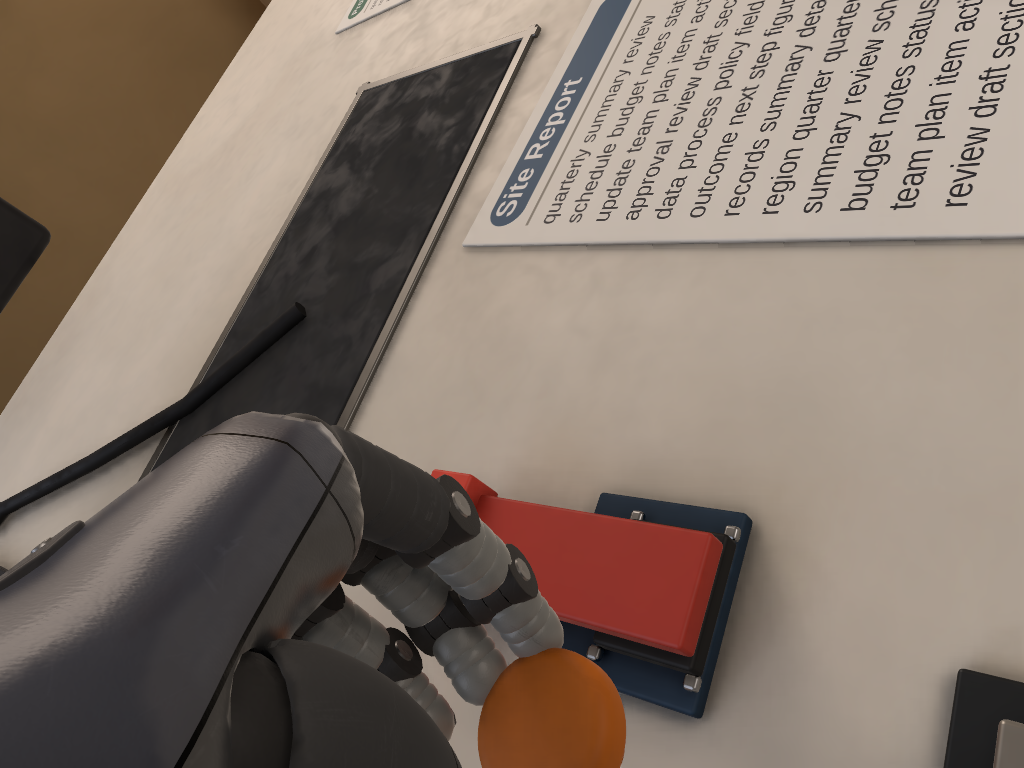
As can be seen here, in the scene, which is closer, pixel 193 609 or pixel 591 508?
pixel 193 609

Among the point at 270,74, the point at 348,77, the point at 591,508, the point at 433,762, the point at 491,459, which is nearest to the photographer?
the point at 433,762

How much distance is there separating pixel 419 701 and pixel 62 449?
81.3 cm

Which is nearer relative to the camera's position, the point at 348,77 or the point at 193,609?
the point at 193,609

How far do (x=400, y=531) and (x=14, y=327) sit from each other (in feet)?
5.544

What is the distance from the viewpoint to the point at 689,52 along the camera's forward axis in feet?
1.871

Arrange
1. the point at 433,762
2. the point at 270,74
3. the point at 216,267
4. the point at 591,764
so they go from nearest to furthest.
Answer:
the point at 433,762
the point at 591,764
the point at 216,267
the point at 270,74

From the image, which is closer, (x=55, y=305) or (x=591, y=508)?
(x=591, y=508)

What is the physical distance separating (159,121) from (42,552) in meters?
1.903

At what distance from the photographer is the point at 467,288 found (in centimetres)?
58.6

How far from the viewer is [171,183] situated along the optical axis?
111.6cm

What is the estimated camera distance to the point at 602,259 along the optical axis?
0.517 m

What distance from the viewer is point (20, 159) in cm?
155.4

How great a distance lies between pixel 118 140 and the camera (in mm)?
1691

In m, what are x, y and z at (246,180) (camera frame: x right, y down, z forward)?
(-0.317, -0.243, 0.956)

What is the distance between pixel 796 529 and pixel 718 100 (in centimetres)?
30.4

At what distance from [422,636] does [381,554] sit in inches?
1.00

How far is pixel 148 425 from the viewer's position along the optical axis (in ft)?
2.409

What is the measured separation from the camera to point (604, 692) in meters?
0.177

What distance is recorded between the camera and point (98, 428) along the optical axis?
835 millimetres

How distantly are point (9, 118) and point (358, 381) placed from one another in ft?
4.488

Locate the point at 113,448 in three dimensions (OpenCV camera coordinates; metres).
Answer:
(-0.376, 0.061, 0.754)

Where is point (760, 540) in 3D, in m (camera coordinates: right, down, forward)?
(0.112, 0.070, 0.359)
